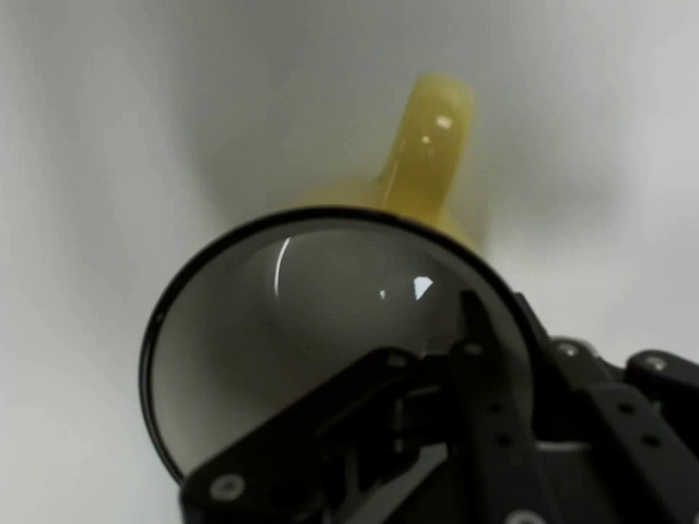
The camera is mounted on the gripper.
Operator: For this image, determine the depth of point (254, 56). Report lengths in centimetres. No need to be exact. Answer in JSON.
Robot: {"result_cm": 17}
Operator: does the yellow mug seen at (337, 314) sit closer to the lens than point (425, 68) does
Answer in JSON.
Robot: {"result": false}
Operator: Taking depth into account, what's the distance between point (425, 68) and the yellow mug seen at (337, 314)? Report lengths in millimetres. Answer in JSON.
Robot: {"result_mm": 90}
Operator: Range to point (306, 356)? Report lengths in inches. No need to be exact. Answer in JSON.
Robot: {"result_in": 8}
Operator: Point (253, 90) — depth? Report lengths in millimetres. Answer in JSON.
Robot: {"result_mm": 176}
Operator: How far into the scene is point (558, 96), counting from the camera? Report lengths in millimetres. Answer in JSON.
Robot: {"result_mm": 161}
